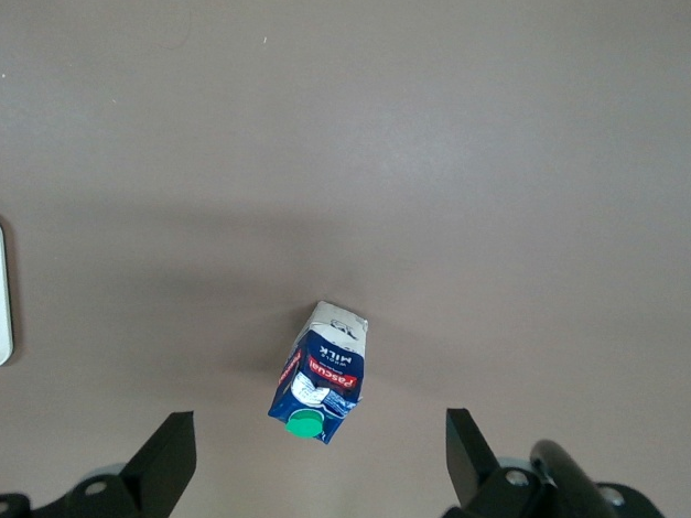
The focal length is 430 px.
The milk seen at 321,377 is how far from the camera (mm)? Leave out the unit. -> 417
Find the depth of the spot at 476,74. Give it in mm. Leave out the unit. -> 530
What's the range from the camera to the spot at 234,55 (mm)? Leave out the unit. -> 526
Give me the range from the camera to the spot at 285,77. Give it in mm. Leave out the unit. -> 531
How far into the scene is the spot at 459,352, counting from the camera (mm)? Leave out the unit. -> 600
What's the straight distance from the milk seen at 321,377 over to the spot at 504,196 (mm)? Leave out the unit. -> 337
